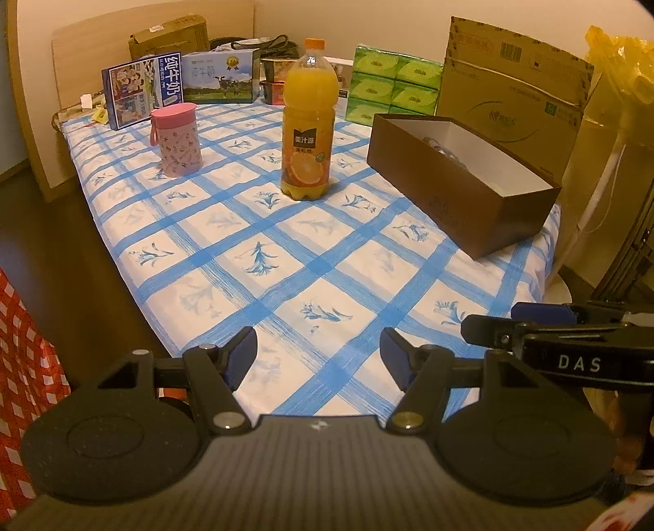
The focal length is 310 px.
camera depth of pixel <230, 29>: 1.56 m
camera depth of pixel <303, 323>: 0.34 m
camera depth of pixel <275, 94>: 0.97 m
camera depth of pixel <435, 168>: 0.47 m
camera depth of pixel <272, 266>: 0.40 m
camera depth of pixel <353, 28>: 1.28 m
